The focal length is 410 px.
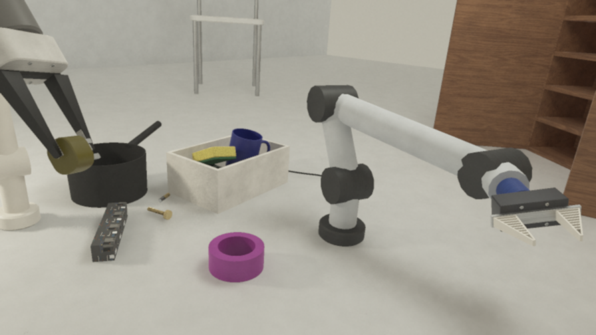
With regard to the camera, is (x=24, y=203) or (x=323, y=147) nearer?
(x=24, y=203)

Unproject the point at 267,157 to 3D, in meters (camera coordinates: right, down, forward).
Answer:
(-0.088, -0.028, 1.167)

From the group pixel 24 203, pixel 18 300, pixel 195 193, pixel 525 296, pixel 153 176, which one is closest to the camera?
pixel 18 300

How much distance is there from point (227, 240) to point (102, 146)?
0.564 meters

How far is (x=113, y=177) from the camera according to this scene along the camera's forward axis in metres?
1.028

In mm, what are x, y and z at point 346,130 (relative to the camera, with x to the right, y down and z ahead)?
(112, -84, 932)

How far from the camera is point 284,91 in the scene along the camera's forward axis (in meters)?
2.844

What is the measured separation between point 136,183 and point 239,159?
283mm

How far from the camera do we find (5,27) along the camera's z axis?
0.479 m

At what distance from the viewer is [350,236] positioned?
0.932 metres

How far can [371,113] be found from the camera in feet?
2.849

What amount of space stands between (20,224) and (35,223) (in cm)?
3.3

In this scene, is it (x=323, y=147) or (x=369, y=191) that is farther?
(x=323, y=147)

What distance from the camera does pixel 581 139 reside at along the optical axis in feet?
3.738

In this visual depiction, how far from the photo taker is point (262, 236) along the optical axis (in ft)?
3.154

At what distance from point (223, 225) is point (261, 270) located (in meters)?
0.214

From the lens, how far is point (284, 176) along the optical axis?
1.264 m
